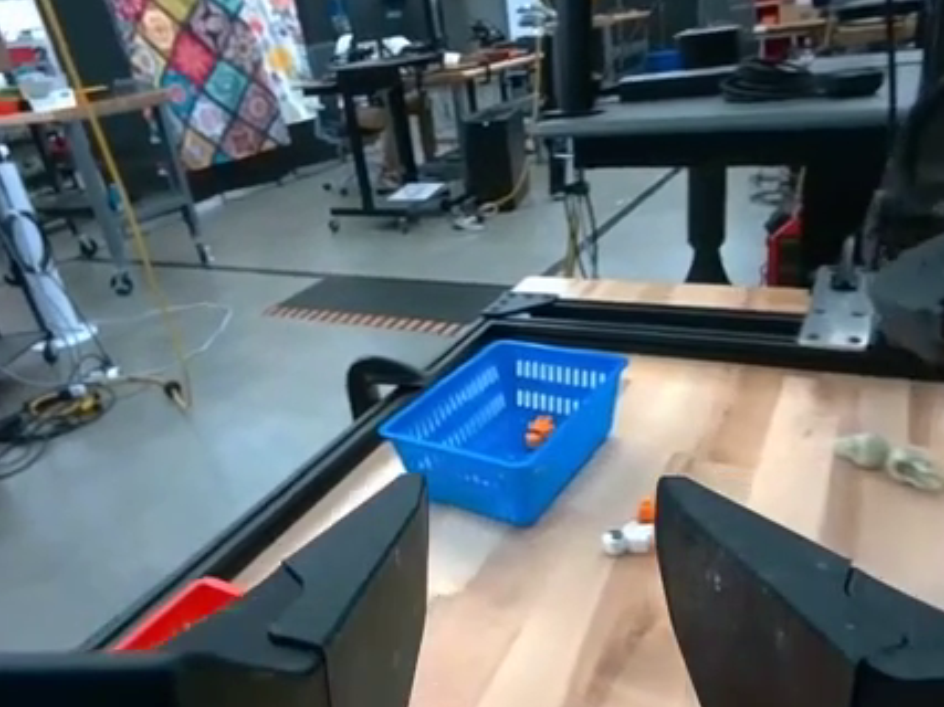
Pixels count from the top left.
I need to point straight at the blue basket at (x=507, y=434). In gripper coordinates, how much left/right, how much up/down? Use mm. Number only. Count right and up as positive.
(10, -171)
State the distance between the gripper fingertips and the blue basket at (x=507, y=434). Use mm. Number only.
445
